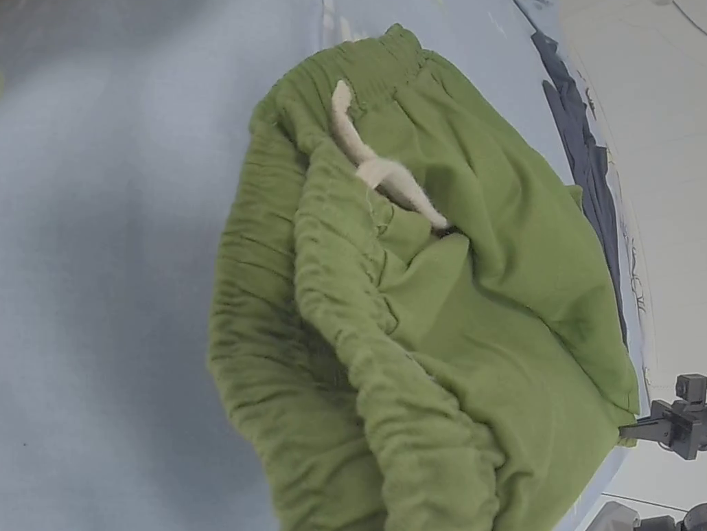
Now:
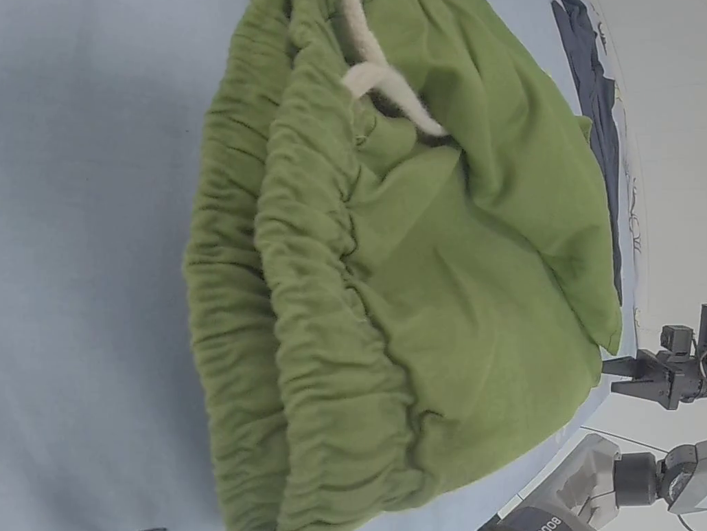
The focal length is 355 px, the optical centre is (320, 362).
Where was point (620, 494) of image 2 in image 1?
out of view
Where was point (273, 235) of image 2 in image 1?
moved
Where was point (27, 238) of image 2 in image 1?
[99, 426]
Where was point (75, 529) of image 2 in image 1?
out of view
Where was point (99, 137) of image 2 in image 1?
[156, 327]
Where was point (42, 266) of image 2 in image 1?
[114, 451]
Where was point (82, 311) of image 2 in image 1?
[152, 487]
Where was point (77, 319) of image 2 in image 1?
[148, 494]
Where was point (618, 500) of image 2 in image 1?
out of view
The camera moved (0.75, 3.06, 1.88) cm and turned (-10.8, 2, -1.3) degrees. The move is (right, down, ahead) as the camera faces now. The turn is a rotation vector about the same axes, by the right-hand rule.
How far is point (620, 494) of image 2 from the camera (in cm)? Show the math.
Same point in image 1: out of view, so can't triangulate
Estimated depth ≈ 41.4 cm
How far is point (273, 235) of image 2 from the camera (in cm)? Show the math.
Same point in image 1: it moved, so can't triangulate
Estimated depth ≈ 7.1 cm
